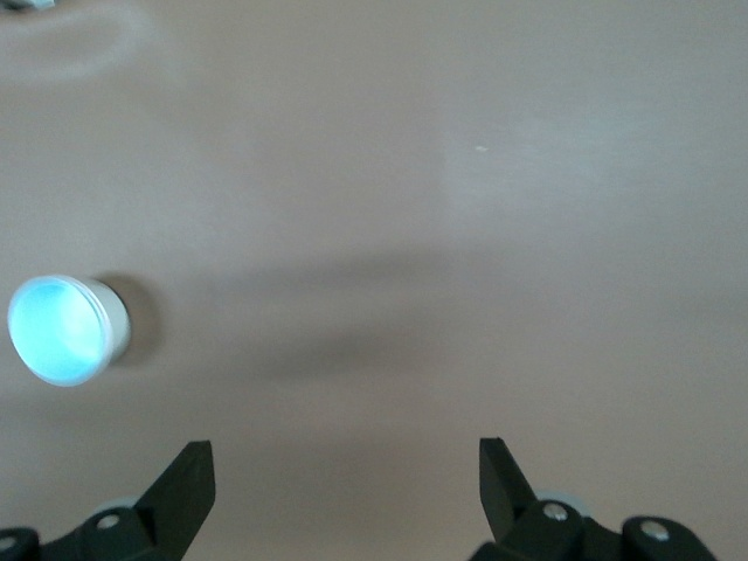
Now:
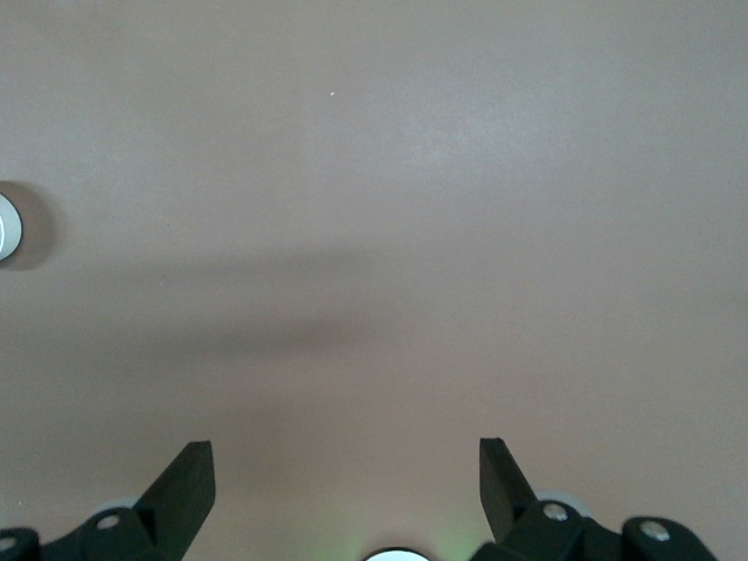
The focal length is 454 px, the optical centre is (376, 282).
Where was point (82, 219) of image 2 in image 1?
[179, 309]
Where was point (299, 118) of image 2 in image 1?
[428, 183]
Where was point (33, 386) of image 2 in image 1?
[129, 491]
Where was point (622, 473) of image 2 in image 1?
out of view
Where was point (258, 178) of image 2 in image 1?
[378, 257]
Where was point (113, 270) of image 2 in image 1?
[212, 366]
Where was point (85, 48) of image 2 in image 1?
[184, 122]
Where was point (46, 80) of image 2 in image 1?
[144, 160]
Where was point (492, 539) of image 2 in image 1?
on the gripper
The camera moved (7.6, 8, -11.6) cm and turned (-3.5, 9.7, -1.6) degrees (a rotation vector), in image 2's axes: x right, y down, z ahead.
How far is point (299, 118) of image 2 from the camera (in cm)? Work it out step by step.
Match in image 1: (428, 183)
Lens distortion: small
With the camera's turn undone = (428, 183) rotated by (3.5, -9.7, 1.6) degrees = (354, 155)
Parallax in x = 354 − 299 = 55 px
Pixels from centre = 354 − 376 = -22 px
Depth = (focal length × move right − pixels from centre × move ahead) ÷ parallax = (454 × 7.6 − (-22) × (-11.6)) ÷ 55 = (3450.4 − 255.2) ÷ 55 = 3195.2 ÷ 55 = 58.1 cm
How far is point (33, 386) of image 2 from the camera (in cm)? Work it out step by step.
Match in image 1: (129, 491)
Lens distortion: small
With the camera's turn undone = (129, 491) rotated by (3.5, -9.7, 1.6) degrees = (21, 472)
Parallax in y = 472 − 386 = 86 px
Pixels from centre = 472 − 282 = 190 px
Depth = (focal length × move down − pixels from centre × move ahead) ÷ parallax = (454 × 8 − 190 × (-11.6)) ÷ 86 = (3632 − (-2204)) ÷ 86 = 5836 ÷ 86 = 67.9 cm
